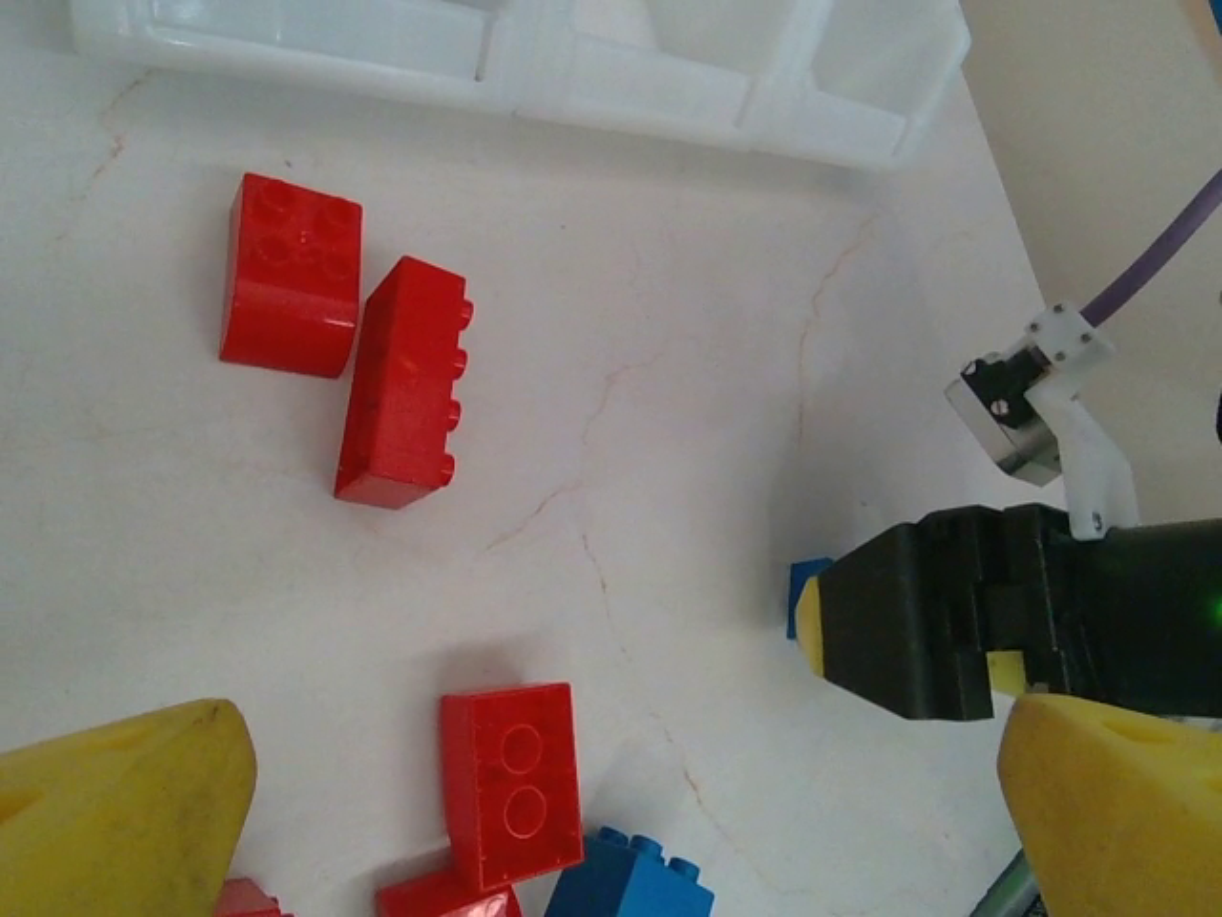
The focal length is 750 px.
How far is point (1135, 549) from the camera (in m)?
0.21
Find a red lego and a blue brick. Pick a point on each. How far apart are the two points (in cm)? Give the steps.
Red lego: at (294, 237), depth ≈ 19.9 cm
Blue brick: at (625, 879), depth ≈ 20.2 cm
Gap across the image ≈ 19.4 cm
Depth gap = 20.2 - 19.9 = 0.3 cm
Total distance = sqrt(gap across the image^2 + depth gap^2) = sqrt(19.4^2 + 0.3^2) = 19.4 cm
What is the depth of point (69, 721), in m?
0.16
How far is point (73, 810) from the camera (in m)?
0.07
